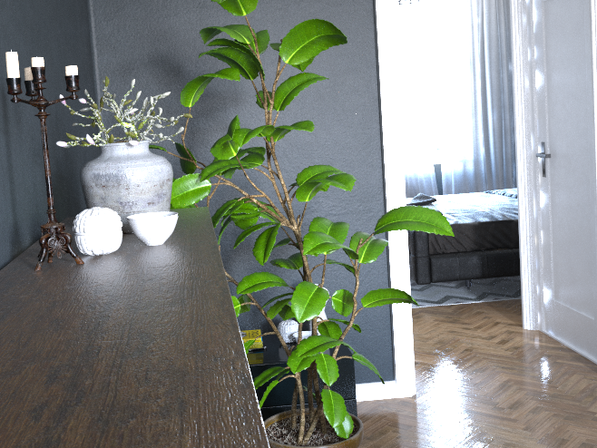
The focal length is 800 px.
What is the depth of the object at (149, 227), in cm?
179.9
